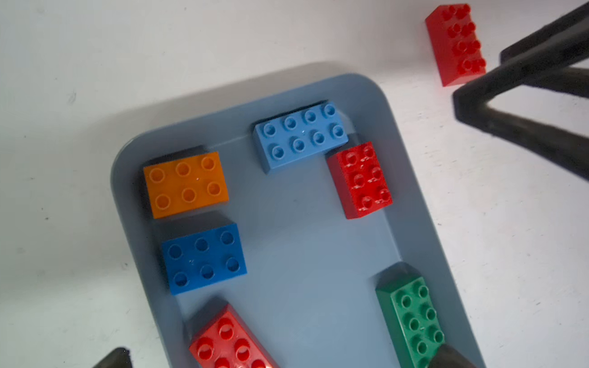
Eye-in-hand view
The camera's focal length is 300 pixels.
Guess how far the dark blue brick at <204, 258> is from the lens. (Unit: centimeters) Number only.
19.0
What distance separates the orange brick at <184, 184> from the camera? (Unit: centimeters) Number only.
19.4
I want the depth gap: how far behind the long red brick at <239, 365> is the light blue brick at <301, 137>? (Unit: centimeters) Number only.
3.4
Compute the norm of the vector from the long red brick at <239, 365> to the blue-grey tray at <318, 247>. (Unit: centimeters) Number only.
9.3
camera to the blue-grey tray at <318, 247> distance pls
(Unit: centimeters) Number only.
23.4
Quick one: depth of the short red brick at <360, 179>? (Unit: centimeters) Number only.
22.8
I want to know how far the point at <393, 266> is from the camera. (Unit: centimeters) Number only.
24.9
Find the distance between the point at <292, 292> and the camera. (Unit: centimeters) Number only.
22.3
